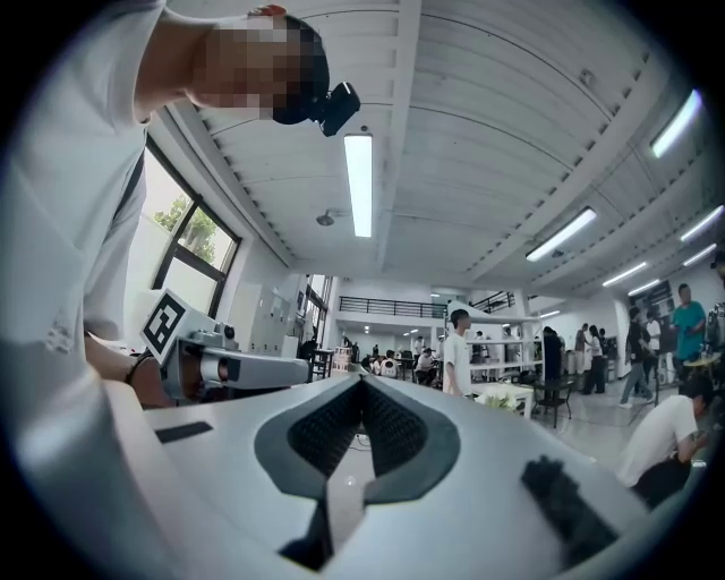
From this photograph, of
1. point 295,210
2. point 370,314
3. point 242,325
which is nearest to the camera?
point 242,325

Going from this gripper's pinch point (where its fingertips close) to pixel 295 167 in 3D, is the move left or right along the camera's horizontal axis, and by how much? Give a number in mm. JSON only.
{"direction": "left", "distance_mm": 739}

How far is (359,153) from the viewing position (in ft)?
3.51

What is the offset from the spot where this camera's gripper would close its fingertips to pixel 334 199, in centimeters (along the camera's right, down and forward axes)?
(-35.8, -119.5, 189.0)

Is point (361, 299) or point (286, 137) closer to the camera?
point (286, 137)

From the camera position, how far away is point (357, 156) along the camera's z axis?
1.10 metres

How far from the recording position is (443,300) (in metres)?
5.30

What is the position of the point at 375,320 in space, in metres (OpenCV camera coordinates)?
(0.365, 0.918, 5.193)

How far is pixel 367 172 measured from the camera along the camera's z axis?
4.028 feet

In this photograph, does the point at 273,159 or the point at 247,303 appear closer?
the point at 273,159

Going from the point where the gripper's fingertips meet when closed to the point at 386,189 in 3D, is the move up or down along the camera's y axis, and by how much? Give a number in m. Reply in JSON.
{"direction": "up", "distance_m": 1.083}

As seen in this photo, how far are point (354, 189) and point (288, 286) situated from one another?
2.81 meters

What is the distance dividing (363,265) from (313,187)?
1857 mm

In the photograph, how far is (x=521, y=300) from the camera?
314.8cm

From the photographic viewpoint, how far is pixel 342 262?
3.46 m

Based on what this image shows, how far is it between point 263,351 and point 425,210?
287.6 cm

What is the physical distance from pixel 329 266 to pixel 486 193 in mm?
2911

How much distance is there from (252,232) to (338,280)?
336.5 centimetres

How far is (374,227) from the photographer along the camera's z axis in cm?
242.9

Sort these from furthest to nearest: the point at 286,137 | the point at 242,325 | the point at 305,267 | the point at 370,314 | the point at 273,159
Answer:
the point at 370,314 > the point at 305,267 > the point at 242,325 > the point at 273,159 > the point at 286,137

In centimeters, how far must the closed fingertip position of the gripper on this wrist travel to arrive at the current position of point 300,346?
379.5

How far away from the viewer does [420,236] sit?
2504 mm

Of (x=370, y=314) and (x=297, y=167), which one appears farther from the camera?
(x=370, y=314)

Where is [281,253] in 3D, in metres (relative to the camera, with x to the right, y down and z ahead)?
(-1.550, -0.700, 3.007)

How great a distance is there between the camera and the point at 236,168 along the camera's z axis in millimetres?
1490

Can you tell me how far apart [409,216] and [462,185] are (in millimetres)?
784

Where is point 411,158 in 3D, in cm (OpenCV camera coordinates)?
(46.6, -128.3, 138.4)
